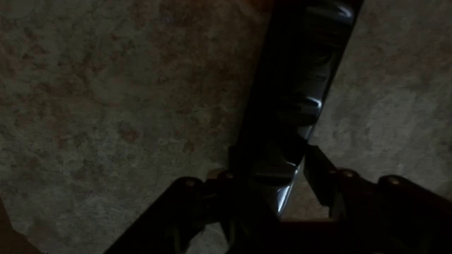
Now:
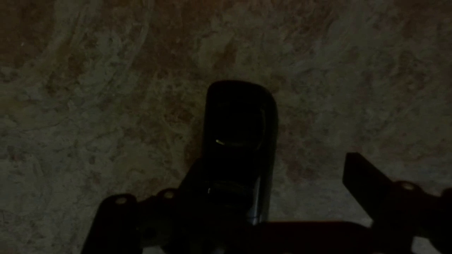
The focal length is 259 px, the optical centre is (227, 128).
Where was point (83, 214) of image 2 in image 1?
[100, 29]
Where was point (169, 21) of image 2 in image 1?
out of view
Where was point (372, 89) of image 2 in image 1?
out of view
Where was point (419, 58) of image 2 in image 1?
out of view
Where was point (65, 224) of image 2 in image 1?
[75, 39]
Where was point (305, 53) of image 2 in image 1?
out of view
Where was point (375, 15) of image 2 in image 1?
out of view
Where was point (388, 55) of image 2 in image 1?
out of view
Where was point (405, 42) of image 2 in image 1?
out of view
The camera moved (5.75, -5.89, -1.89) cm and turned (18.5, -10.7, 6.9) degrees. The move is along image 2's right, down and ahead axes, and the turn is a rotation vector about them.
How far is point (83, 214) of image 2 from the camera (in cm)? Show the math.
Match in image 1: (100, 29)
Lens distortion: small
Corrected for the turn = (100, 29) rotated by (-18.5, 10.7, -6.9) degrees = (156, 132)
Parallax in y = 132 − 214 = -82 px
Pixels from centre = 132 − 128 = 4 px
Depth = (focal length × move down − pixels from centre × move ahead) / parallax = (259 × (-5.89) − 4 × (-1.89)) / (-82) = (-1525.51 − (-7.56)) / (-82) = -1517.95 / (-82) = 18.5 cm
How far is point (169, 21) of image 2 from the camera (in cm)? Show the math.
Match in image 1: out of view, so can't triangulate
Estimated depth ≈ 17.3 cm
